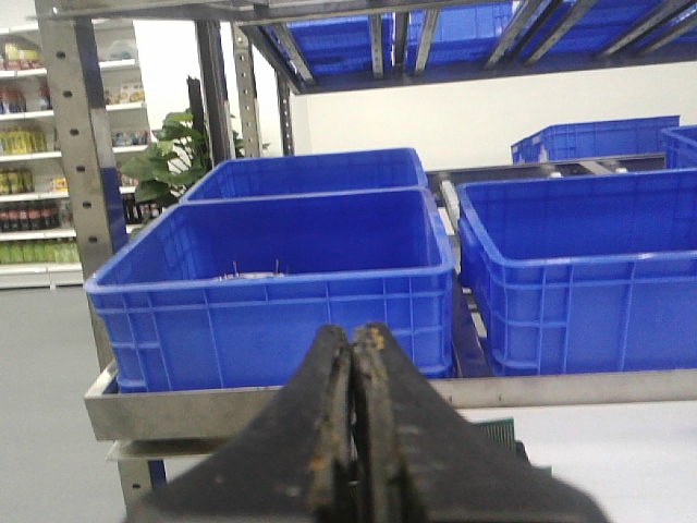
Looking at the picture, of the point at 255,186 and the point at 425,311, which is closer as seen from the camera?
the point at 425,311

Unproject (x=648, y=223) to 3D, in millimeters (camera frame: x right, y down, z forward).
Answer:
(460, -24, 832)

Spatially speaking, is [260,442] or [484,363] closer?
[260,442]

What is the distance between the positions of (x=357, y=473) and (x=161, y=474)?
2.759ft

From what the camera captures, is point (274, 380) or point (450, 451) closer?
point (450, 451)

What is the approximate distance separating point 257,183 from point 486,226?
0.50 m

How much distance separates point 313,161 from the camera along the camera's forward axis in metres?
1.10

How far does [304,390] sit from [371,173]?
3.383ft

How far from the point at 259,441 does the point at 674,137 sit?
117.7cm

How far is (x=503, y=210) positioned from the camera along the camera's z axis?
2.737ft

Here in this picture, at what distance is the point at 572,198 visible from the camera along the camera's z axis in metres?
0.83

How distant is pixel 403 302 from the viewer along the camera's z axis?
578 millimetres

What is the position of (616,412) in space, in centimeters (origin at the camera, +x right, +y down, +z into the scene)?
(29.0, 18.7, 58.7)

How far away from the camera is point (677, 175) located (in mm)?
812

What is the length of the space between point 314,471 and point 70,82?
0.77 meters

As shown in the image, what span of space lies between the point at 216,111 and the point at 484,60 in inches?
50.67

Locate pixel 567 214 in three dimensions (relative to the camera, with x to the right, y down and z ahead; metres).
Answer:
(0.337, -0.039, 0.833)

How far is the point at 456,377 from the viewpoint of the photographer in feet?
2.03

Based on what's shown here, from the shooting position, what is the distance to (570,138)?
5.667ft

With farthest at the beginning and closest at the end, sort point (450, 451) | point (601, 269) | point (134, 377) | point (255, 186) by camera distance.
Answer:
point (255, 186)
point (134, 377)
point (601, 269)
point (450, 451)

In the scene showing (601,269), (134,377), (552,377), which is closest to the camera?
(601,269)

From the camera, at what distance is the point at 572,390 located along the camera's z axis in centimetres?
60.3

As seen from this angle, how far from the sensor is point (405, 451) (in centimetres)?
6.6
